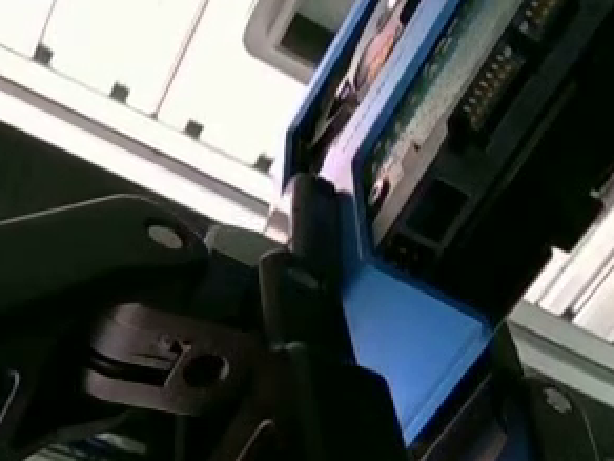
Query: Which of these two is further from the camera: the spot at <400, 91>, the disk at <495, 28>? Tell me briefly.
Result: That's the spot at <400, 91>.
Query: how far between the disk at <495, 28> and the spot at <217, 272>
Tell me briefly.
Result: ~56 mm
Query: In this picture, how far from the camera is the spot at <463, 198>? Tell me briefly.
Result: It's 131 mm away.
